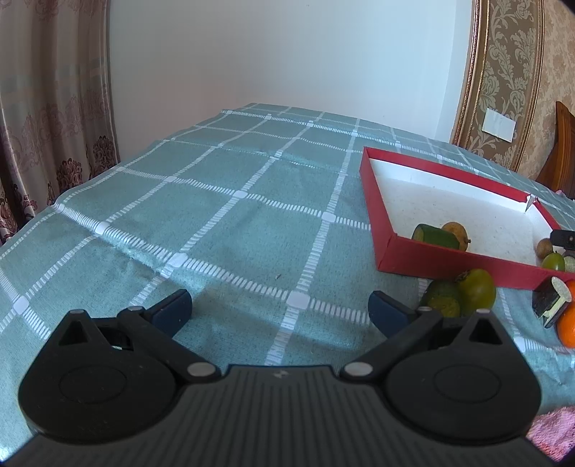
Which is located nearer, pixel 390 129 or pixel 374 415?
pixel 374 415

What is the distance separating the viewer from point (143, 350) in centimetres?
7.1

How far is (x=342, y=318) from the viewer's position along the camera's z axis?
0.15 m

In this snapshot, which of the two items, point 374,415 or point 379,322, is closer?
point 374,415

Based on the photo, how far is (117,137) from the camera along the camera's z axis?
2.784ft

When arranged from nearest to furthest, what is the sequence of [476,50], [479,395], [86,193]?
[479,395] → [86,193] → [476,50]

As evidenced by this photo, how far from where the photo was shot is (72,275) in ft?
0.50

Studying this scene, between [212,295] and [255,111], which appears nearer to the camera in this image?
[212,295]

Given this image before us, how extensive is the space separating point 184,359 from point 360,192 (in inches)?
10.49

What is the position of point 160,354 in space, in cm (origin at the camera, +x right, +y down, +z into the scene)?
(-3.5, 3.6, 6.5)

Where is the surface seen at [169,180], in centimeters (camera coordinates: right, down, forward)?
(-12.4, -5.2, 27.7)

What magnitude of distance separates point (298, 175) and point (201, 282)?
18.5cm

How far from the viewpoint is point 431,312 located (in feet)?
0.29

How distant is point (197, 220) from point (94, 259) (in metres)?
0.10

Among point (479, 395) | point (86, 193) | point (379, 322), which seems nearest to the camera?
point (479, 395)

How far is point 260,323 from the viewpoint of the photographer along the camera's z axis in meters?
0.15

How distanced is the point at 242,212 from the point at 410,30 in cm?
85.7

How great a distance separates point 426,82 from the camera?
0.71 m

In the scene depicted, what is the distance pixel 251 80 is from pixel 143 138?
44.9 cm

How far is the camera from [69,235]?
0.611 ft

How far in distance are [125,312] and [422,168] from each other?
1.157 feet

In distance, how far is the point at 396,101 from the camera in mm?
761

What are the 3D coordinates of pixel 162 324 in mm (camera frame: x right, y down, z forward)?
(-51, 42, 103)
